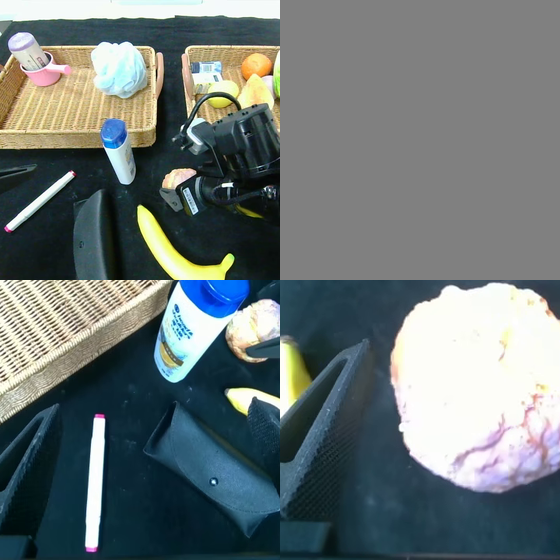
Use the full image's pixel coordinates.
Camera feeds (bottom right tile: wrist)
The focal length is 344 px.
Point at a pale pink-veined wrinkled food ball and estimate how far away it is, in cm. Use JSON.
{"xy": [496, 400], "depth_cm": 9.6}
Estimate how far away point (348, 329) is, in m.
0.154
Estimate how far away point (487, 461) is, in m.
0.099
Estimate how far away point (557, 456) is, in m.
0.105
